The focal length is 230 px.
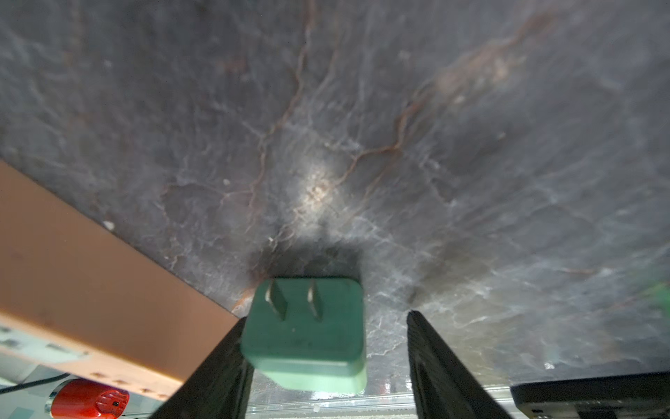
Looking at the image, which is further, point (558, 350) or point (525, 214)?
point (558, 350)

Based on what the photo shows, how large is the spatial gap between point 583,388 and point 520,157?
16.9 centimetres

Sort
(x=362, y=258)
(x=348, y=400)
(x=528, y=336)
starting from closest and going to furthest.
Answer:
1. (x=362, y=258)
2. (x=528, y=336)
3. (x=348, y=400)

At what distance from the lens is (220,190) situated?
2.74 inches

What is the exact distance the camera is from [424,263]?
8.2 centimetres

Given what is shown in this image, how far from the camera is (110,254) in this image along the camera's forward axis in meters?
0.09

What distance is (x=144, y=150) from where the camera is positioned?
6.3 centimetres

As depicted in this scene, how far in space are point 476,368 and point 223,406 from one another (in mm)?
143

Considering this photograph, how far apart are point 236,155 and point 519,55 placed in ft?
0.21

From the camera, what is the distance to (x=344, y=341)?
0.07m

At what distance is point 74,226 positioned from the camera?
7.9 cm

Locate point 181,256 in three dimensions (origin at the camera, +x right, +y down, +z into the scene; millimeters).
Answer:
(-59, 20, 94)

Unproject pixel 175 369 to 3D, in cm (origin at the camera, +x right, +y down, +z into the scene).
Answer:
(-6.3, 6.3, 9.5)

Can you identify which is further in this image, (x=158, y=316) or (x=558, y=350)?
(x=558, y=350)

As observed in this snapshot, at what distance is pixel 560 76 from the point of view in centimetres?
4.4

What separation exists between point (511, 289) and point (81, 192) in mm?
153

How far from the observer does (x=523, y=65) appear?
0.142 feet

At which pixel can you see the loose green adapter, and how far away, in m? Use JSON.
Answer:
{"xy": [307, 348], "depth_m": 0.073}
